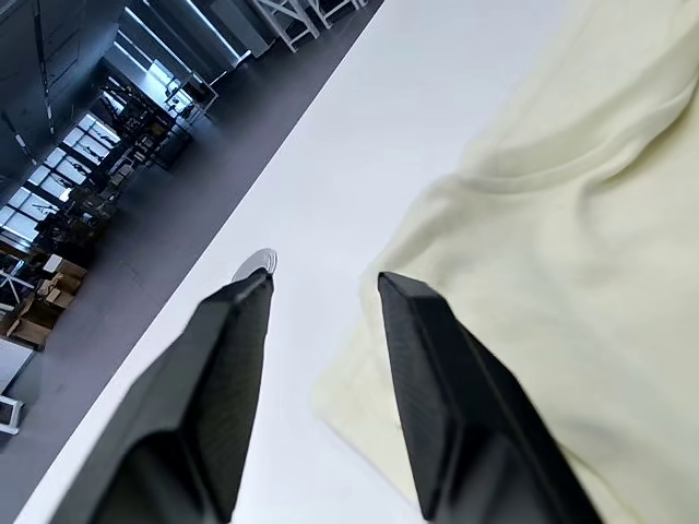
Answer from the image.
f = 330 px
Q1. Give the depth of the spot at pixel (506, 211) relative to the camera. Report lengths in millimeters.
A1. 171 mm

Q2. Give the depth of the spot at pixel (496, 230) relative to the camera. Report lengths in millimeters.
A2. 169 mm

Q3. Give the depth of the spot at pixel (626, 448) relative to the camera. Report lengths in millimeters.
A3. 97 mm

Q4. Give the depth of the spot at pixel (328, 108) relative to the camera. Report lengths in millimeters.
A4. 406 mm

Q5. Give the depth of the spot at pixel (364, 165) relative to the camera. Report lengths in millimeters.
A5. 290 mm

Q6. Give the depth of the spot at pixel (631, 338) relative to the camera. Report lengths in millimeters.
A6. 109 mm

